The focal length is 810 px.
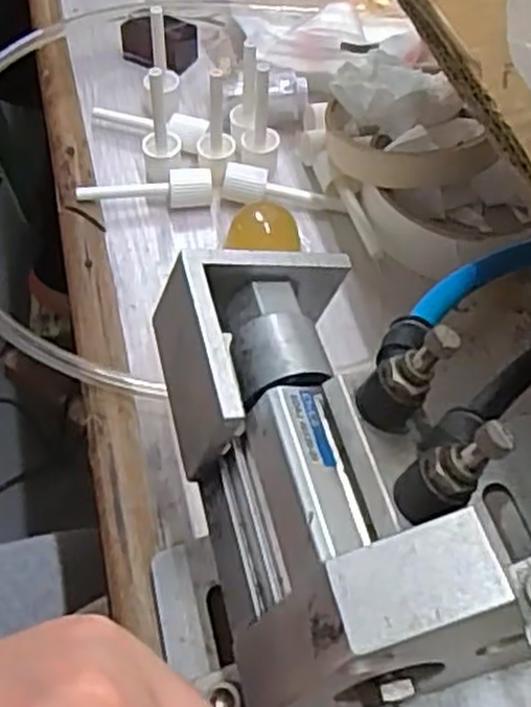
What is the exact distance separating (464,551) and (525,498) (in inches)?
3.06

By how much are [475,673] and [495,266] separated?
11.5 cm

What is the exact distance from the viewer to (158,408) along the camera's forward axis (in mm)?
320

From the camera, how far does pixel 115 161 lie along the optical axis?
412 mm

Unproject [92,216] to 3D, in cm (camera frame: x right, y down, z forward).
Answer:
(-8.3, -6.6, 37.6)

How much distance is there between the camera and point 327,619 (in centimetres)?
19.2

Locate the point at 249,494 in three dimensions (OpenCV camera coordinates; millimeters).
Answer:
(-5, 37, 231)

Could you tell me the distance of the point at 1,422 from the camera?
44.61 inches

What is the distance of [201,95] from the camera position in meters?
0.435

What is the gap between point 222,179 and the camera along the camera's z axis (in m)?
0.386

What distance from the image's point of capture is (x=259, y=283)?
0.873ft

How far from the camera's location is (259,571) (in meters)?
0.223

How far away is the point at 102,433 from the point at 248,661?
0.117m

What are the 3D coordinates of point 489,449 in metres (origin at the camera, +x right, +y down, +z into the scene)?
(0.049, 0.020, 0.188)

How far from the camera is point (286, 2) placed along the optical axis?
0.441m
